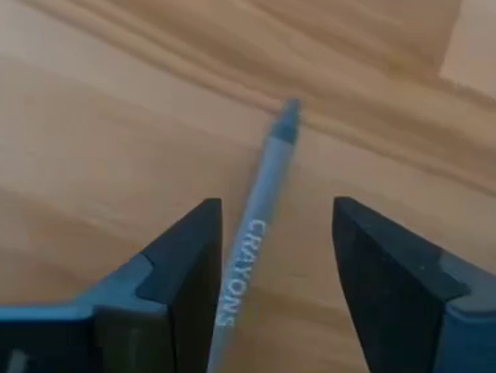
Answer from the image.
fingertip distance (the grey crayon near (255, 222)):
0.9 inches
